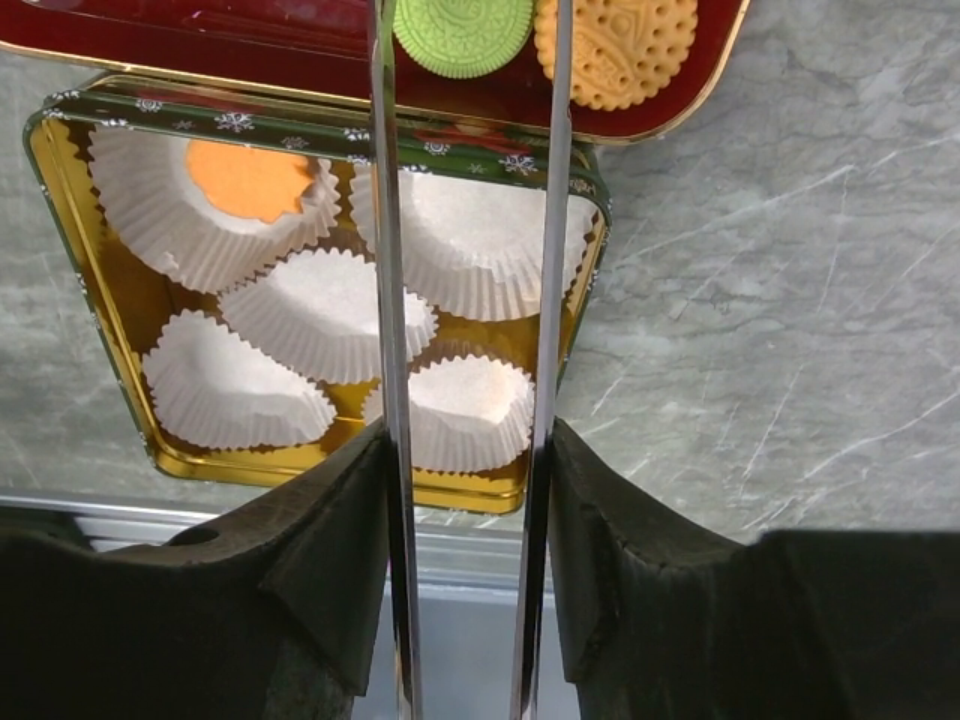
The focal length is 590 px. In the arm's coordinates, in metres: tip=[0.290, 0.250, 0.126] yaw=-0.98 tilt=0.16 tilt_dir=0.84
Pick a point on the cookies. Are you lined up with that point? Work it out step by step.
Cookies: at (615, 45)
Going straight down, the gripper lands at: (491, 225)
Offset right in the picture ~ 0.038 m
Offset up in the picture ~ 0.066 m
Picture right, in the arm's axes = (cos(yaw), sin(yaw)) = (cos(-0.98), sin(-0.98)) = (0.557, -0.830)
Picture up, in the arm's axes = (-sin(yaw), cos(yaw)) = (0.830, 0.557)
Move = offset right * picture right + offset up * picture up = 0.038 * (0.557, -0.830) + 0.066 * (0.830, 0.557) = (0.076, 0.005) m
Target = tip + move = (0.290, 0.250) + (0.076, 0.005) = (0.366, 0.255) m
Distance to move = sqrt(0.076**2 + 0.005**2) = 0.076 m
Lined up (within 0.02 m)? 0.076 >= 0.02, so no
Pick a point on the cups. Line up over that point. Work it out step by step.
Cups: at (323, 308)
Going straight down, the gripper lands at: (491, 225)
Offset right in the picture ~ -0.074 m
Offset up in the picture ~ -0.041 m
Picture right, in the arm's axes = (cos(yaw), sin(yaw)) = (cos(-0.98), sin(-0.98)) = (0.557, -0.830)
Picture up, in the arm's axes = (-sin(yaw), cos(yaw)) = (0.830, 0.557)
Move = offset right * picture right + offset up * picture up = -0.074 * (0.557, -0.830) + (-0.041) * (0.830, 0.557) = (-0.075, 0.039) m
Target = tip + move = (0.290, 0.250) + (-0.075, 0.039) = (0.215, 0.289) m
Distance to move = sqrt((-0.075)**2 + 0.039**2) = 0.085 m
Lined up before the move (within 0.02 m)? 0.085 >= 0.02, so no
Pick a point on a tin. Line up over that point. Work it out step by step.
Tin: at (105, 321)
Going straight down, the gripper lands at: (491, 225)
Offset right in the picture ~ -0.137 m
Offset up in the picture ~ -0.015 m
Picture right, in the arm's axes = (cos(yaw), sin(yaw)) = (cos(-0.98), sin(-0.98)) = (0.557, -0.830)
Picture up, in the arm's axes = (-sin(yaw), cos(yaw)) = (0.830, 0.557)
Move = offset right * picture right + offset up * picture up = -0.137 * (0.557, -0.830) + (-0.015) * (0.830, 0.557) = (-0.089, 0.105) m
Target = tip + move = (0.290, 0.250) + (-0.089, 0.105) = (0.201, 0.355) m
Distance to move = sqrt((-0.089)**2 + 0.105**2) = 0.138 m
Lined up before the move (within 0.02 m)? 0.138 >= 0.02, so no
